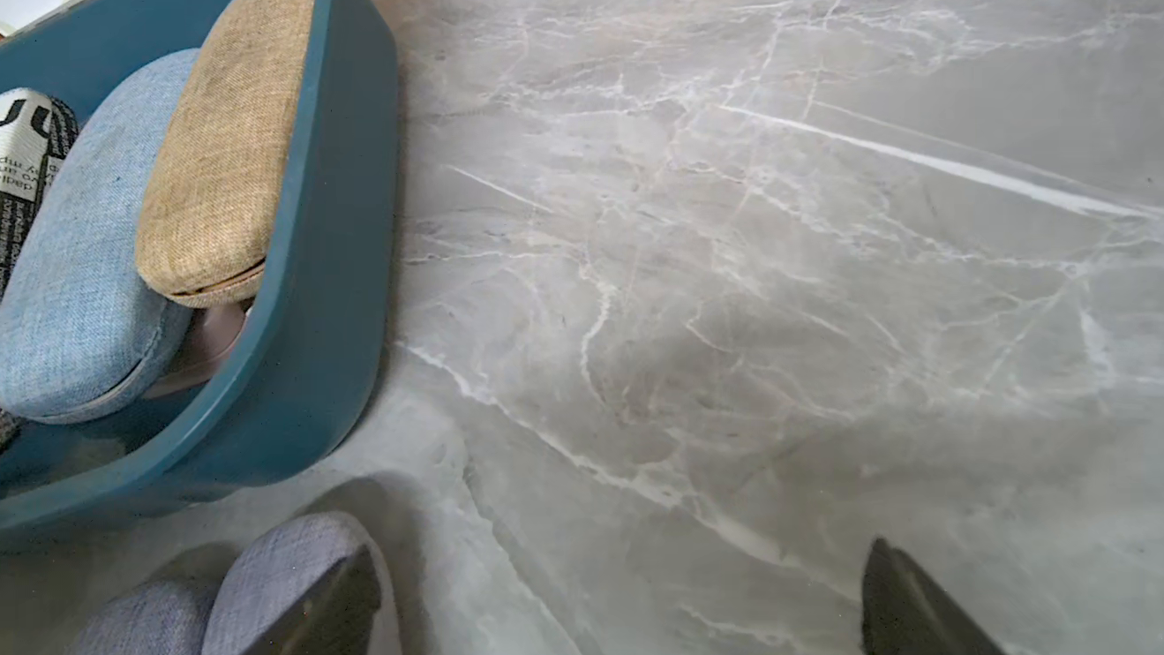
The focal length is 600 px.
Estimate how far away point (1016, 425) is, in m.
0.158
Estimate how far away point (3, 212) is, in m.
0.236
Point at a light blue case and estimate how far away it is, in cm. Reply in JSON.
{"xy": [87, 335], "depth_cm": 19.4}
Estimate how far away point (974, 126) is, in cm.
19.9
